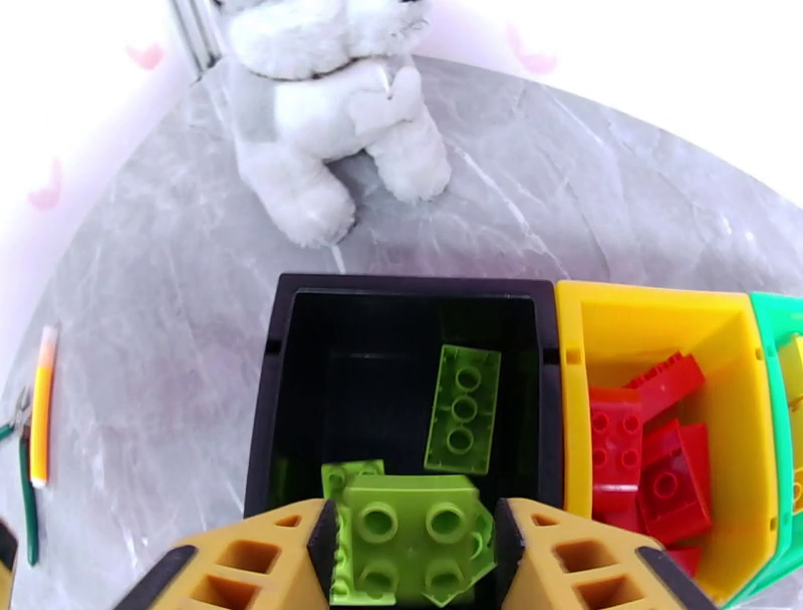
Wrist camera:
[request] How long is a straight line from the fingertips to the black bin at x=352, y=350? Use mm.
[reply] 152mm
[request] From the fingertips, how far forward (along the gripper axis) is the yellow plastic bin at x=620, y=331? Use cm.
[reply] 10.7cm
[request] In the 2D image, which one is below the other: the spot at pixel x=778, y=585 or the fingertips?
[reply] the spot at pixel x=778, y=585
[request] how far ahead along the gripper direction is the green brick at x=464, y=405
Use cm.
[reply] 10.6cm
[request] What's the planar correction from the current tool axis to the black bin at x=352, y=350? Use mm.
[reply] 35mm to the left / 44mm down
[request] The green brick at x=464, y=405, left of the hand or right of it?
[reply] right
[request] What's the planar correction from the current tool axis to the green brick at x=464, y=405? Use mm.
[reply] 24mm to the right / 55mm down
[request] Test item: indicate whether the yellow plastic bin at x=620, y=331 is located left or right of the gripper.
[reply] right
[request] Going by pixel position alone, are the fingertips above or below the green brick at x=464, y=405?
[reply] below
